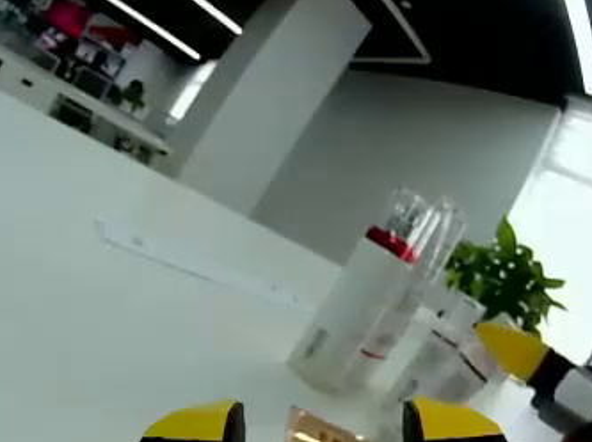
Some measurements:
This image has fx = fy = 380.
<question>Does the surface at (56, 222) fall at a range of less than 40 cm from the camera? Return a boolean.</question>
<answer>true</answer>
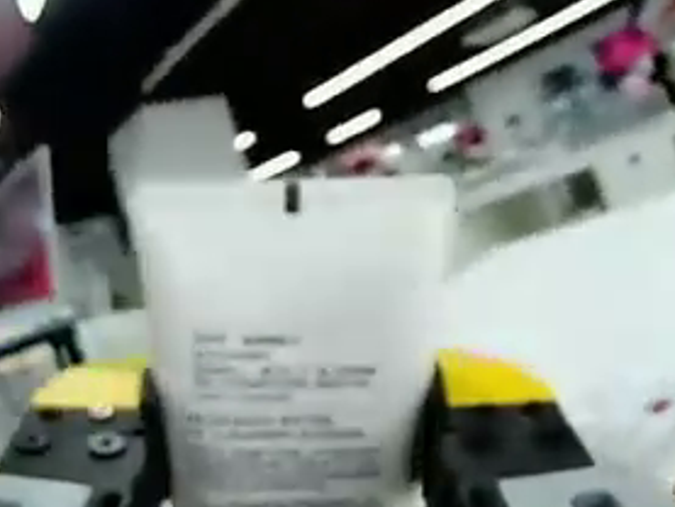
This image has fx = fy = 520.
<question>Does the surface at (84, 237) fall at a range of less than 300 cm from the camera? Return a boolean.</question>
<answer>false</answer>
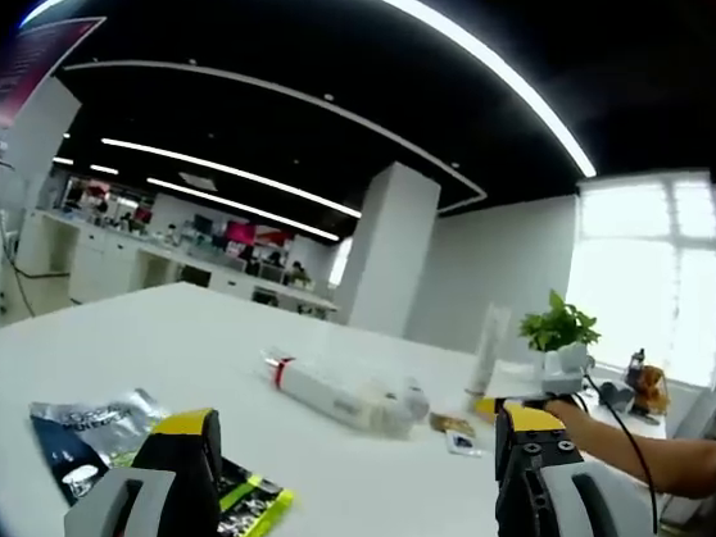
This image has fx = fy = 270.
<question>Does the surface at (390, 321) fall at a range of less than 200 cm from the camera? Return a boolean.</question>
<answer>false</answer>
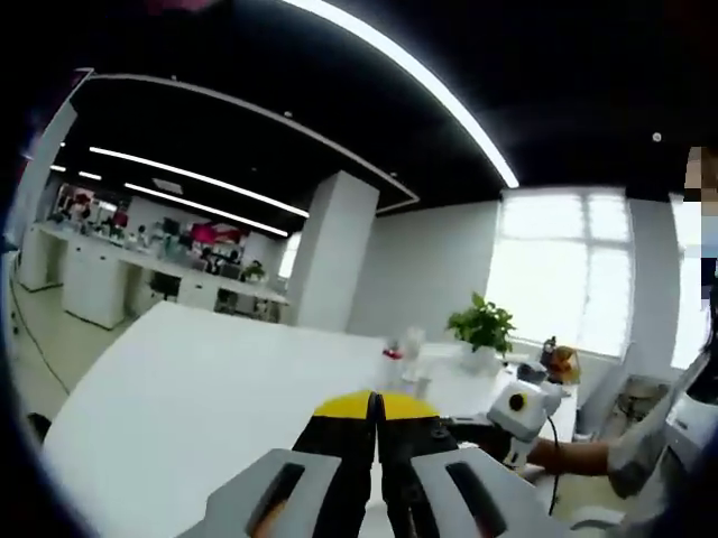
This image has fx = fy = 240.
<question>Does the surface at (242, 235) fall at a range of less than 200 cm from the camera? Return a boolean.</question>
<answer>false</answer>
